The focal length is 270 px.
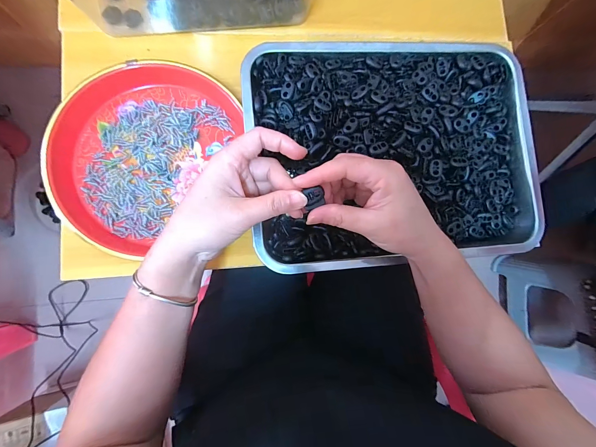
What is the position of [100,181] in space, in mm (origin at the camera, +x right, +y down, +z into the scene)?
(-228, -49, 317)

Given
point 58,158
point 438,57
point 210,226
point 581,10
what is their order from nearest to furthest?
1. point 210,226
2. point 58,158
3. point 438,57
4. point 581,10

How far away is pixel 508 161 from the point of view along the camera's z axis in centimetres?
36.4

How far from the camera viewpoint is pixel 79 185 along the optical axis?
0.314m

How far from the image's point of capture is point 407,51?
34.5 cm

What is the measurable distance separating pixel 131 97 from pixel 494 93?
463mm

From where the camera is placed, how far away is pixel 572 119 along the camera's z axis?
876 millimetres

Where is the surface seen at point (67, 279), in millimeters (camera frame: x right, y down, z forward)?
(-263, 63, 312)

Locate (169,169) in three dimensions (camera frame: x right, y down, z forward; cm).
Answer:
(-15.4, -6.5, 32.6)

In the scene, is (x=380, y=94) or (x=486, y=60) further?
(x=486, y=60)

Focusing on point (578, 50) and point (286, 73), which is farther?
point (578, 50)

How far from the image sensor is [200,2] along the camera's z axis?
13.53 inches

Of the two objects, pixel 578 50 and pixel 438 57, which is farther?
pixel 578 50

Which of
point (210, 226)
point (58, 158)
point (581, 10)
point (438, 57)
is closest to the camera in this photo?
point (210, 226)

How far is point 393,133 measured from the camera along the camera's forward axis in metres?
0.306

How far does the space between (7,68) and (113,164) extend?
1013 millimetres

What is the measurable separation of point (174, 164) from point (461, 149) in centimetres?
34.6

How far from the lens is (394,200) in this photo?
0.210 m

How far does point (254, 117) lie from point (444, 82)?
24.4 centimetres

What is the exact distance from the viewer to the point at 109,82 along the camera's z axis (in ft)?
1.059

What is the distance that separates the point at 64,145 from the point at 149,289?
22.5cm

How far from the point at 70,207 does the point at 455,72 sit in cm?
48.5

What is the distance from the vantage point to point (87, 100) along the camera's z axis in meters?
0.316
